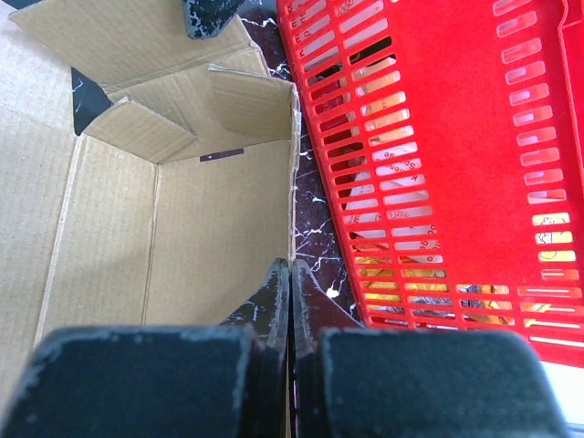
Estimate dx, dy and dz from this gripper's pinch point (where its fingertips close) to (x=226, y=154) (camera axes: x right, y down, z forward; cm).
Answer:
(-4.0, -6.1, 6.8)

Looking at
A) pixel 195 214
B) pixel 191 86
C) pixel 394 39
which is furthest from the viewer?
pixel 394 39

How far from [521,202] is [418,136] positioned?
0.098 meters

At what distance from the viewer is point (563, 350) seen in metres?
0.292

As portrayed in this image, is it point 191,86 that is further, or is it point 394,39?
point 394,39

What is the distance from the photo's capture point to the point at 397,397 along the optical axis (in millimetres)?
30

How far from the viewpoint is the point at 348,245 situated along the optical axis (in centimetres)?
38.6

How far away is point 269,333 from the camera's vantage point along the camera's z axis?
75 mm

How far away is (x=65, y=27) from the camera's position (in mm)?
164

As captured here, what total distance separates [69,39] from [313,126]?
0.773 ft

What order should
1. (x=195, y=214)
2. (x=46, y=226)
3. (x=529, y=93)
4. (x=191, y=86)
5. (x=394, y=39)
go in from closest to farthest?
(x=46, y=226) < (x=191, y=86) < (x=195, y=214) < (x=529, y=93) < (x=394, y=39)

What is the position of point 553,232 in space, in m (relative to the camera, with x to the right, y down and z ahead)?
(0.199, 0.007, 0.272)

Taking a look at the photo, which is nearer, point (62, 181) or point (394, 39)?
point (62, 181)

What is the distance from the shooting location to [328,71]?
347 mm

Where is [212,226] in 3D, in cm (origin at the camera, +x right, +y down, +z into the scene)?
(-4.8, 0.2, 20.4)

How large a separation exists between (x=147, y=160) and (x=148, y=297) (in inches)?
3.29

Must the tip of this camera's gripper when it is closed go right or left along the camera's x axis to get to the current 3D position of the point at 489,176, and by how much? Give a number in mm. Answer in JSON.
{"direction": "right", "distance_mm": 159}

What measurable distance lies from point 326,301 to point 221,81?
0.420ft

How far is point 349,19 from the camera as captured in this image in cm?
31.6

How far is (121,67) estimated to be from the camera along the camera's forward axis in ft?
0.597

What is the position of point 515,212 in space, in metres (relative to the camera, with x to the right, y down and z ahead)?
(0.176, -0.009, 0.285)

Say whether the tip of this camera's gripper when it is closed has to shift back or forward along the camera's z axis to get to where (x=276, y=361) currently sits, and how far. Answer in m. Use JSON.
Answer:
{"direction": "back", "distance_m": 0.103}

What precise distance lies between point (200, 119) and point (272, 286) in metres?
0.130

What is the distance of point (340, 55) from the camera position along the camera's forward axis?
32.9 cm

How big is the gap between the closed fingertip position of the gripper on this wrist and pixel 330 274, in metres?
0.239

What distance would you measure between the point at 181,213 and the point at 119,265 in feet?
0.148

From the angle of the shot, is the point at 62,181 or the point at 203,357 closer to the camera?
the point at 203,357
